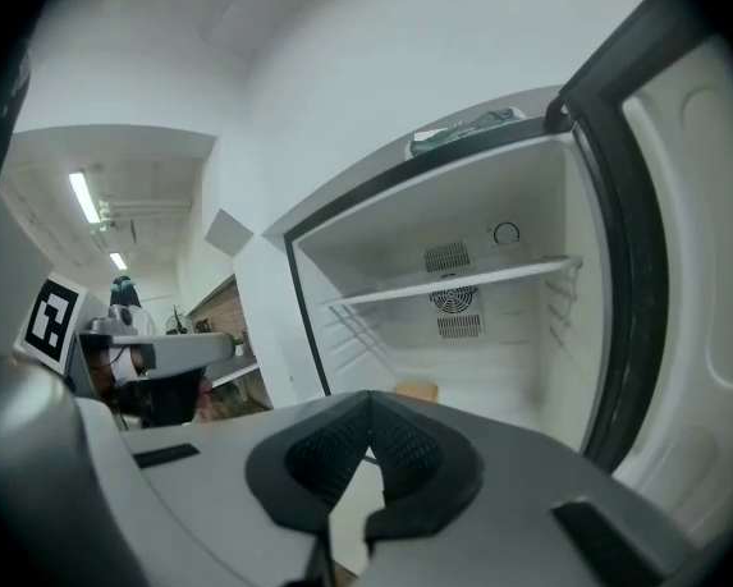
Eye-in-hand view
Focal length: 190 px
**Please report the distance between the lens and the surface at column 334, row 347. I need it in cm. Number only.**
34.1

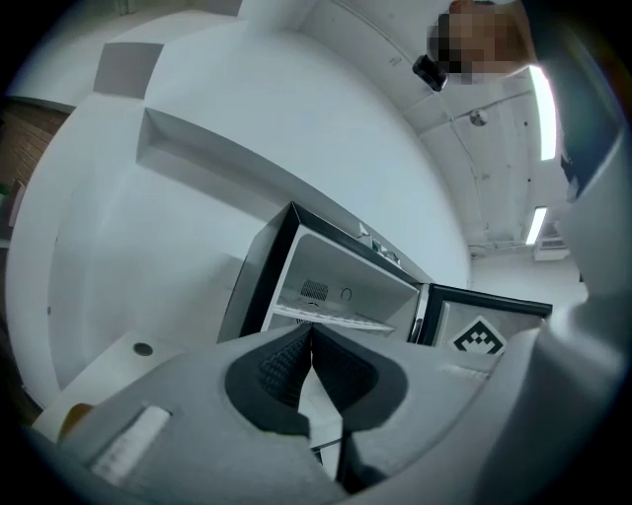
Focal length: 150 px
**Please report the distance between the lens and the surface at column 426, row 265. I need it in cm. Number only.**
100.8

